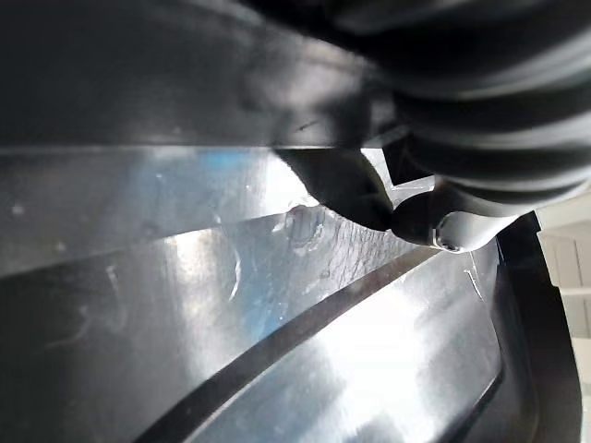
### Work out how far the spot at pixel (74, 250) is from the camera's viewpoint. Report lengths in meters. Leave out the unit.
0.119

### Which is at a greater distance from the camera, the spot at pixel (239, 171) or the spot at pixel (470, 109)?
spot at pixel (239, 171)

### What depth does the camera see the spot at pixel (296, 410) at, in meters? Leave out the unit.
0.136

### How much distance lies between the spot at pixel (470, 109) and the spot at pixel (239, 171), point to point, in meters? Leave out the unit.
0.081

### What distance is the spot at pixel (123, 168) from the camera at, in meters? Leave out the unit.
0.094

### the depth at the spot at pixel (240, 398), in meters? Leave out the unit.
0.122

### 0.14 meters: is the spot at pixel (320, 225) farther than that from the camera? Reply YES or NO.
NO

